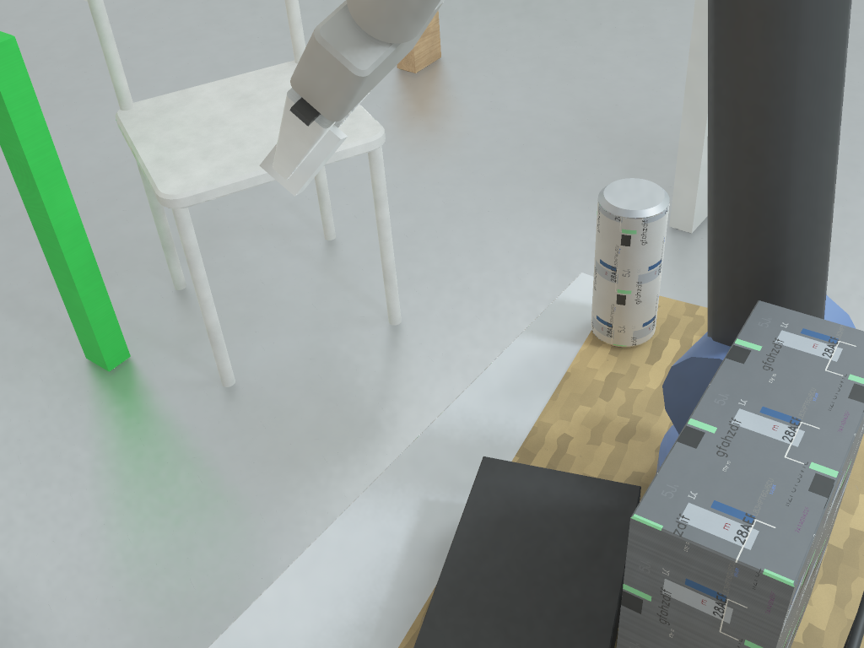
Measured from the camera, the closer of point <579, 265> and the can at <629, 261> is the can at <629, 261>.
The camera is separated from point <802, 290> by 51.0 cm.
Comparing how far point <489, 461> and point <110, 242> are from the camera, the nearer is point <489, 461>.
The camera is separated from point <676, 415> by 58.5 cm.
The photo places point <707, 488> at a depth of 38.8 cm.
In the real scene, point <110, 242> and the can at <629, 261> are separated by 192.3 cm, point to point.
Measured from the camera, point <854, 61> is 287.5 cm away.
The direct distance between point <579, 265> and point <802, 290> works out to 167.2 cm.
